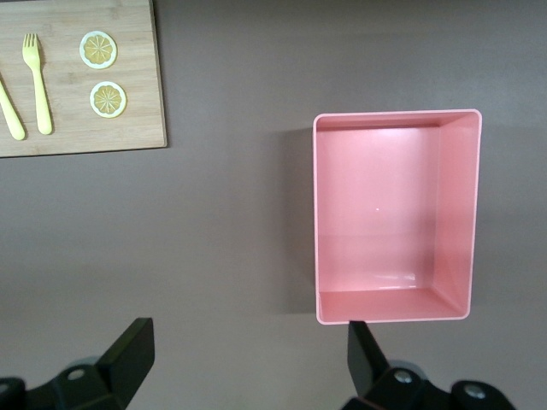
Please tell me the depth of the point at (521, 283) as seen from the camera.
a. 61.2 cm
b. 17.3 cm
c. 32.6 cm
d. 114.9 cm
a
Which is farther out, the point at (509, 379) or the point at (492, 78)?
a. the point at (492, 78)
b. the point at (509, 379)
b
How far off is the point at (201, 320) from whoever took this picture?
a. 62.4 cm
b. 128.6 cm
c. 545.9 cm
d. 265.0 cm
a
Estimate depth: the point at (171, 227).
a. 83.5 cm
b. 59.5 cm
b
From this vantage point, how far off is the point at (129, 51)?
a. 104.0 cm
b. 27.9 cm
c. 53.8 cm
c
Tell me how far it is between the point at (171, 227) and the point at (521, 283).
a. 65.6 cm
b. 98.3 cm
a
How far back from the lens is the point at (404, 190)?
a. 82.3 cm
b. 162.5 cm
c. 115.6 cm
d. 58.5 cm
d
